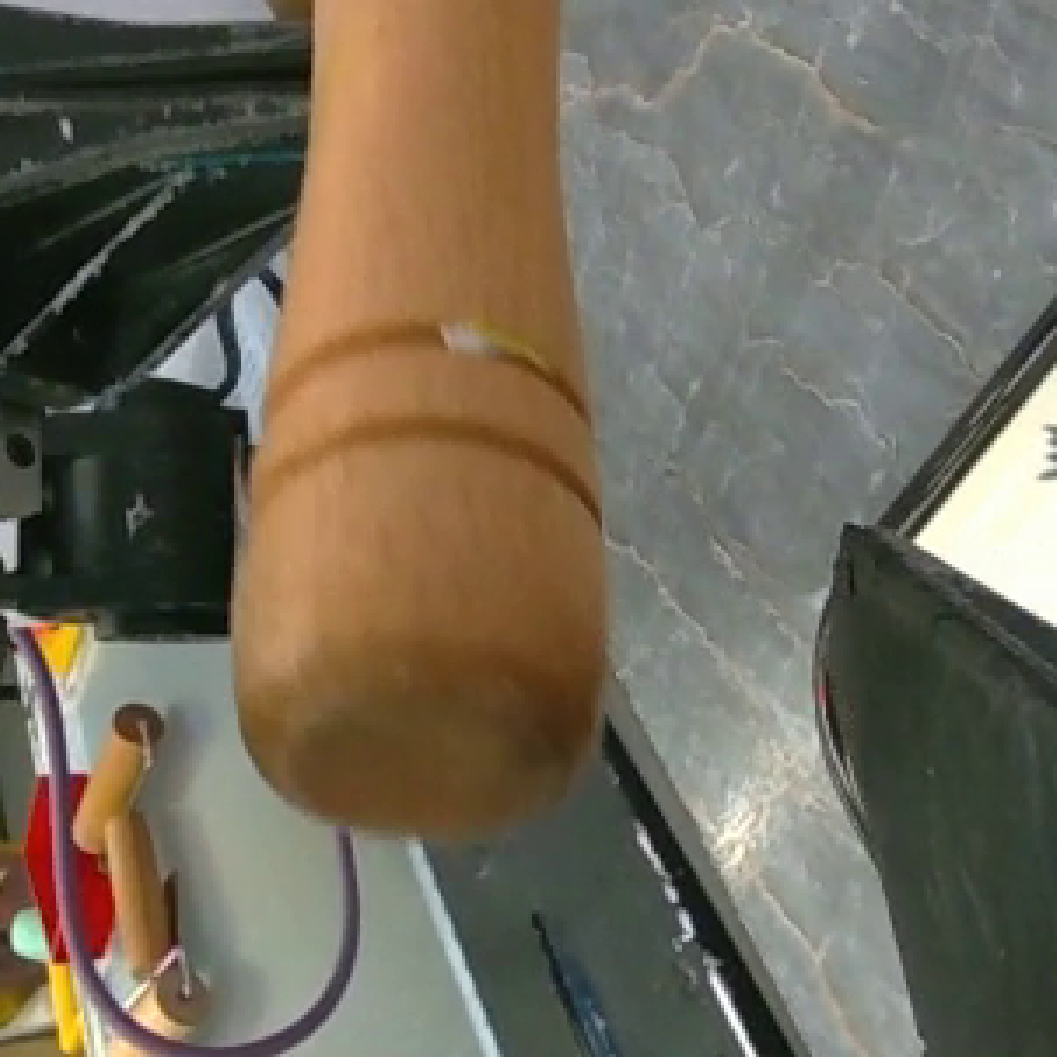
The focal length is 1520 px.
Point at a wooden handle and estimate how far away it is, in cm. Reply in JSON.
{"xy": [418, 614], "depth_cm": 10.3}
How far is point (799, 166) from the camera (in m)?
0.402
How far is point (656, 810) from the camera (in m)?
0.445
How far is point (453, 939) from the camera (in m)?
0.540
